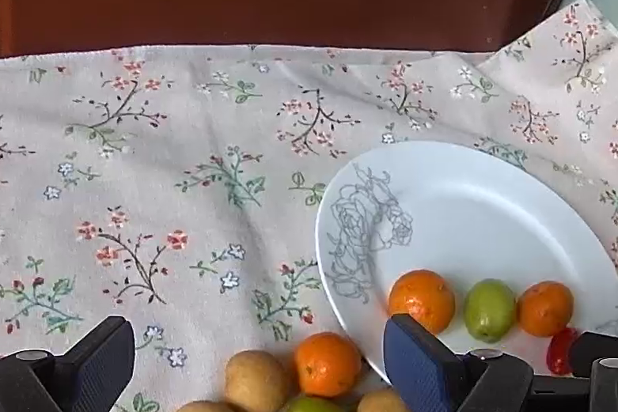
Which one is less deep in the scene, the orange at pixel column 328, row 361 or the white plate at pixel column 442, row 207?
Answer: The orange.
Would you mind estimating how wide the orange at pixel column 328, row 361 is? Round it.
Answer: 0.03 m.
